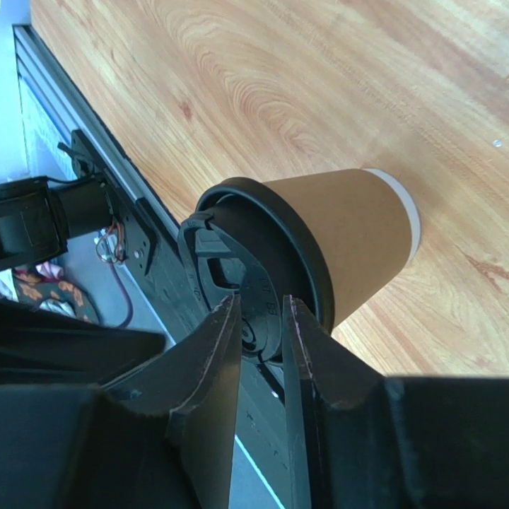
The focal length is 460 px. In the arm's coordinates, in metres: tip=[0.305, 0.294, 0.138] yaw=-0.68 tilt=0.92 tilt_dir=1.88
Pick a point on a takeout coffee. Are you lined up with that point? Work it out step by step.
Takeout coffee: pixel (346, 228)
Going straight down, the gripper lands at: (449, 214)
Offset right in the picture: about -0.015 m
Offset up in the picture: about 0.004 m
Picture right, in the arm's axes = (cos(yaw), sin(yaw)) = (cos(-0.68), sin(-0.68)) = (0.778, -0.629)
Picture up, in the arm's axes = (-sin(yaw), cos(yaw)) = (0.629, 0.778)
Move = offset right * picture right + offset up * picture up = -0.015 * (0.778, -0.629) + 0.004 * (0.629, 0.778) = (-0.009, 0.013) m
New position = tip + move = (0.305, 0.294) + (-0.009, 0.013) = (0.296, 0.307) m
Length of the move = sqrt((-0.009)^2 + 0.013^2) = 0.016 m
Lined up (within 0.02 m)? 0.016 < 0.02, so yes
